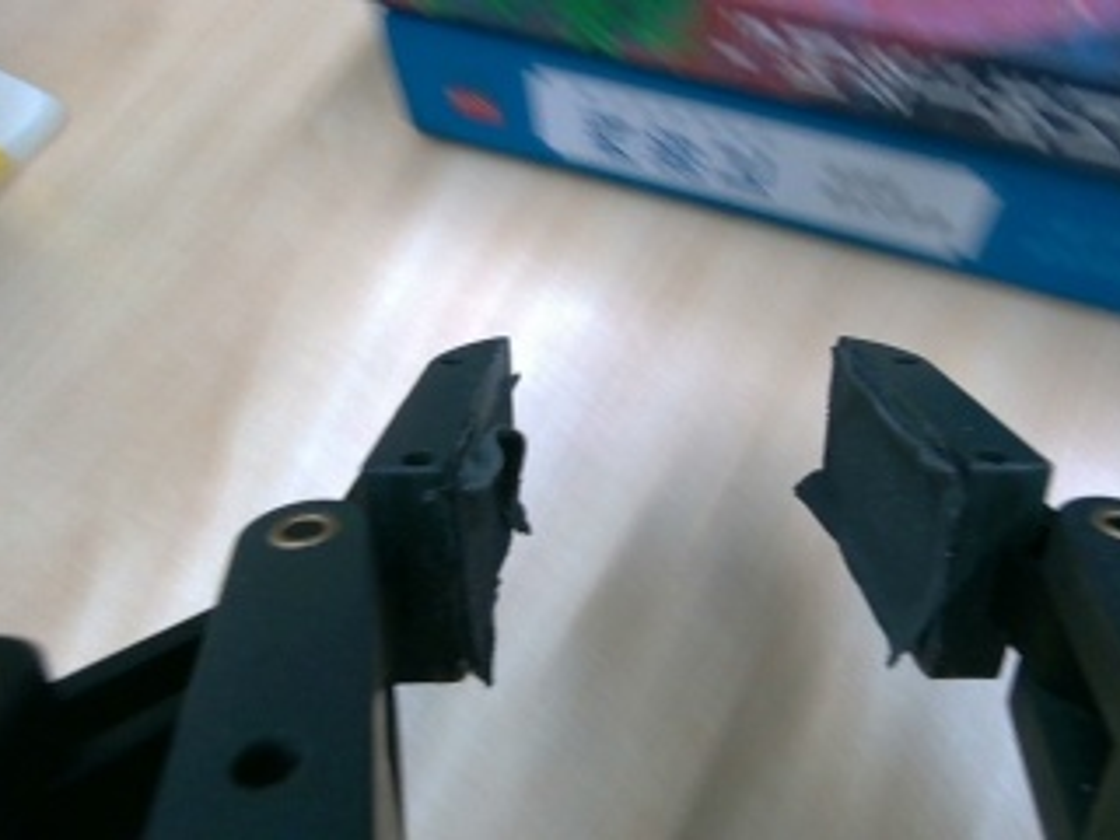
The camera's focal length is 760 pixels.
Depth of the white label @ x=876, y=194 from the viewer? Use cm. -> about 13.1 centimeters
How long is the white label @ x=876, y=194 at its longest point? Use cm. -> about 8.7 centimeters
